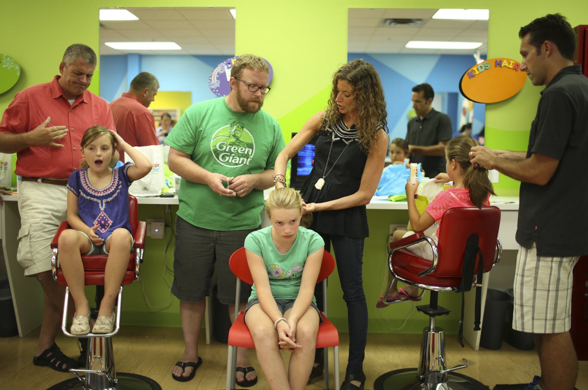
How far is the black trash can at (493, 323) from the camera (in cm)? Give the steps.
Endpoints: (499, 290), (489, 349)
Actual size ≈ 39.7 cm
Size in the image = √((499 − 489)² + (349 − 290)²) = 60 px
Focal length ≈ 480 px
Distance from the camera = focal length × actual size / size in the image = 480 × 39.7 / 60 = 317.6 cm
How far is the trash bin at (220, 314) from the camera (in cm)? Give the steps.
Endpoints: (216, 285), (217, 342)
Actual size ≈ 37.1 cm
Size in the image = √((217 − 216)² + (342 − 285)²) = 57 px
Distance from the camera = focal length × actual size / size in the image = 480 × 37.1 / 57 = 312.4 cm
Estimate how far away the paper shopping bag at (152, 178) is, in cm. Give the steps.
Endpoints: (144, 146), (144, 196)
Actual size ≈ 31.9 cm
Size in the image = 196 − 146 = 50 px
Distance from the camera = focal length × actual size / size in the image = 480 × 31.9 / 50 = 306.2 cm
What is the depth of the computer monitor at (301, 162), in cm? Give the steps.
Endpoints: (316, 135), (295, 189)
Actual size ≈ 39.3 cm
Size in the image = √((316 − 295)² + (189 − 135)²) = 58 px
Distance from the camera = focal length × actual size / size in the image = 480 × 39.3 / 58 = 325.2 cm
